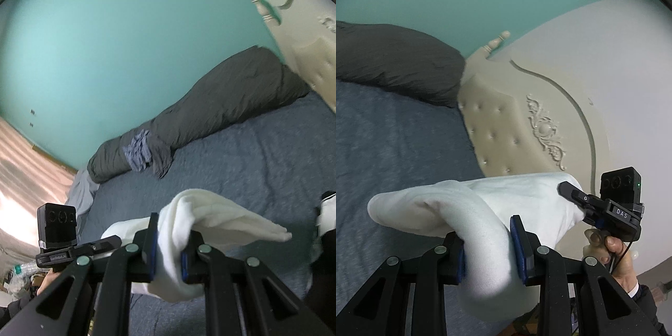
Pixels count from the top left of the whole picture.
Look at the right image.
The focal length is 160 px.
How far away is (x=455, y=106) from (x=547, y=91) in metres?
0.539

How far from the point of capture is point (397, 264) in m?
0.055

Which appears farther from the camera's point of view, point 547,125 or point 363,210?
point 547,125

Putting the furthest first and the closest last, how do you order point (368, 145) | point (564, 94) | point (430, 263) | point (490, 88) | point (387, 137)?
point (490, 88) → point (564, 94) → point (387, 137) → point (368, 145) → point (430, 263)

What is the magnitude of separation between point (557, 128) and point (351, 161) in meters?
0.792

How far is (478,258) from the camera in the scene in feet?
0.254

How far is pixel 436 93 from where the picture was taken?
2.268ft

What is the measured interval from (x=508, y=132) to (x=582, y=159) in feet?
1.202

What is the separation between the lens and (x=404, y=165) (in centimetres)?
50.8

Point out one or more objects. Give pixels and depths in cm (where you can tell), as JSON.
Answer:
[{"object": "white garment", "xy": [490, 207]}, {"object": "bed", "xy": [358, 159], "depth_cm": 36.0}]

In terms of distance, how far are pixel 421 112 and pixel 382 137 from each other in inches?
10.74

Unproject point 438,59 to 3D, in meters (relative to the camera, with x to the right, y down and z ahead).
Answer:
(-0.306, -0.537, 0.614)

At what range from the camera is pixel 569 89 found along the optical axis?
636 mm

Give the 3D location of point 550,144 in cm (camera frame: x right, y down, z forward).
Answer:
(20.3, -10.3, 68.2)

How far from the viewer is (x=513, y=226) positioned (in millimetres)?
100

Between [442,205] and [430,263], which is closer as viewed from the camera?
[430,263]

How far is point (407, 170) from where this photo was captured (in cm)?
51.0

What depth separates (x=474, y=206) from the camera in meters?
0.098
